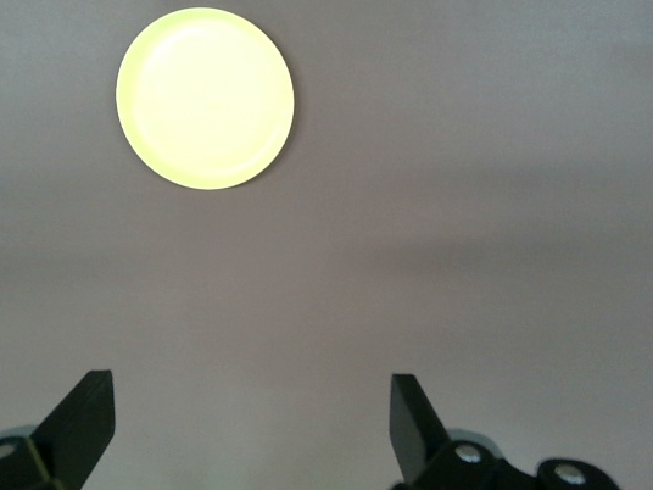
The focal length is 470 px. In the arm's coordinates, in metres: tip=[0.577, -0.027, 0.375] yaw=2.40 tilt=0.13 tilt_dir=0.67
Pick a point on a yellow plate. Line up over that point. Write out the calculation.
Yellow plate: pixel (205, 87)
Spot straight below the gripper: (281, 184)
Offset right in the image ≈ -0.079 m
Offset up in the image ≈ 0.107 m
Image right, in the arm's axes = (cos(yaw), sin(yaw)) = (cos(2.40), sin(2.40)) = (-0.737, 0.675)
Image up, in the arm's axes = (-sin(yaw), cos(yaw)) = (-0.675, -0.737)
Move = offset right * image right + offset up * image up = -0.079 * (-0.737, 0.675) + 0.107 * (-0.675, -0.737) = (-0.014, -0.132) m
Target = tip + move = (0.577, -0.027) + (-0.014, -0.132) = (0.563, -0.159) m
Length of the move = sqrt((-0.014)^2 + (-0.132)^2) = 0.133 m
Lined up before the move (within 0.02 m)? 0.133 >= 0.02, so no
